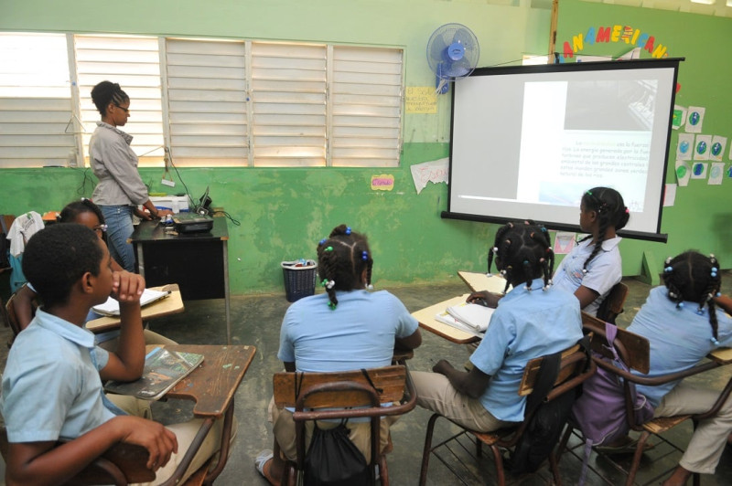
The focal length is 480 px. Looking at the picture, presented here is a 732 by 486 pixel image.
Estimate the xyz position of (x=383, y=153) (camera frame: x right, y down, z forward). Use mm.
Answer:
(173, -875, 4660)

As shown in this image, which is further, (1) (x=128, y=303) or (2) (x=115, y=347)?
(2) (x=115, y=347)

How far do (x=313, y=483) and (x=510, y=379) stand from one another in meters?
0.74

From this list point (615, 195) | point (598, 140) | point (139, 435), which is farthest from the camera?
point (598, 140)

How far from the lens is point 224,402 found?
138 centimetres

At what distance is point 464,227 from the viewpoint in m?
4.88

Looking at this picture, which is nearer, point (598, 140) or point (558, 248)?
point (598, 140)

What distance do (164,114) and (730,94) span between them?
18.5ft

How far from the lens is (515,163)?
4234 millimetres

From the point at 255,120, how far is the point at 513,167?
234cm

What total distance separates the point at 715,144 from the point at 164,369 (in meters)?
5.82

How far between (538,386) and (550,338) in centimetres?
16

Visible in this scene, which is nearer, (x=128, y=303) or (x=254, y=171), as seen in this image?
(x=128, y=303)

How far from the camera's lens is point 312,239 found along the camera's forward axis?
460cm

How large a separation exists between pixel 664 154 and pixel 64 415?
157 inches

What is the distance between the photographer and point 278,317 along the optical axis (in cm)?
400

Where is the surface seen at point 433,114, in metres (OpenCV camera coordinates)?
(0.64, -1.23, 4.61)

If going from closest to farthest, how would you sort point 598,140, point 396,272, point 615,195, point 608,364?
point 608,364 → point 615,195 → point 598,140 → point 396,272

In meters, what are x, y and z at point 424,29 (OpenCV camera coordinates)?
(0.54, -1.97, 4.43)

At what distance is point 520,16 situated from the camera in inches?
178

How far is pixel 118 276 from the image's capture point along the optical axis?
142cm

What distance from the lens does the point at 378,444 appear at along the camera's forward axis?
1.52m

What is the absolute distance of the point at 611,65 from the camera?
12.3ft
